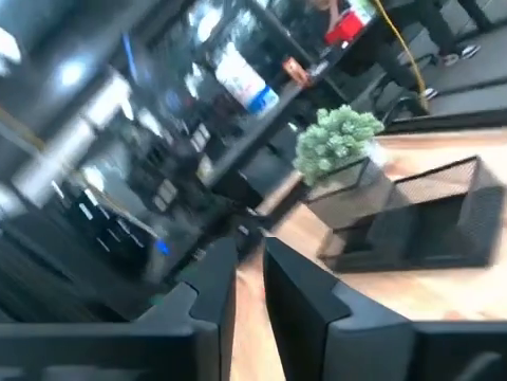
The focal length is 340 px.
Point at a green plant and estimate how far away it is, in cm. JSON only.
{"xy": [333, 142], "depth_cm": 54.7}
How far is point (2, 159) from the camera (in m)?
3.44
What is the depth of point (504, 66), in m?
2.13
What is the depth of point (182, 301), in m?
0.07
